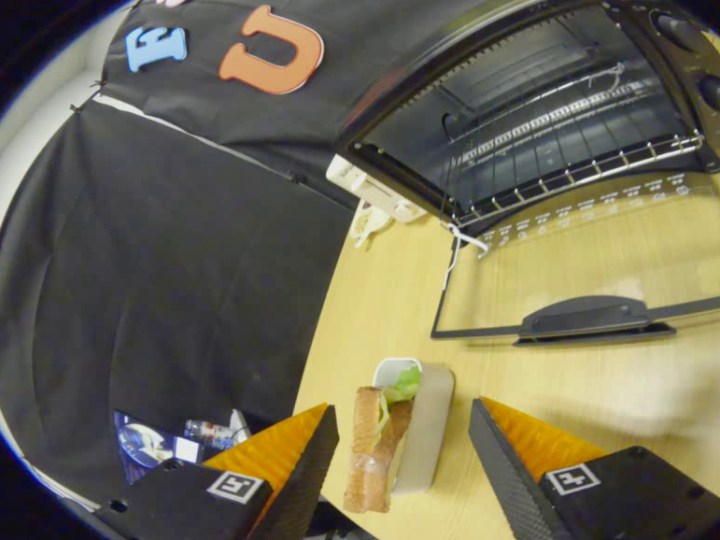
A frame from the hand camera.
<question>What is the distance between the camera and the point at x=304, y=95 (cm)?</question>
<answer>61.7cm</answer>
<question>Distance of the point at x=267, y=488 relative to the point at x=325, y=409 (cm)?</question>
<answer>6.9cm</answer>
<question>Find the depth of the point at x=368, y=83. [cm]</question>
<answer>56.1cm</answer>
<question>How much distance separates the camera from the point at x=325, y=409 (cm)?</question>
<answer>13.0cm</answer>
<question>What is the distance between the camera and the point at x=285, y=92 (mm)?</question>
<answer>611mm</answer>
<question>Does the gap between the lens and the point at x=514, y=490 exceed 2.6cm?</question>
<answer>yes</answer>
